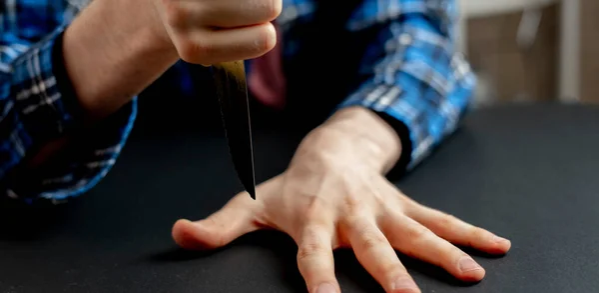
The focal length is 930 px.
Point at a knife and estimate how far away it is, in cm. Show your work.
Position in the image: (237, 119)
Endpoints: (227, 62), (253, 198)
Size in the image = √((253 − 227)² + (198 − 62)²) = 138 px
True size ≈ 10.5 cm
Depth = focal length × true size ÷ size in the image = 930 × 10.5 ÷ 138 = 70.8 cm
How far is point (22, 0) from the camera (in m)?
0.996
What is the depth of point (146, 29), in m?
0.767
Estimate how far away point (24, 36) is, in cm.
100.0
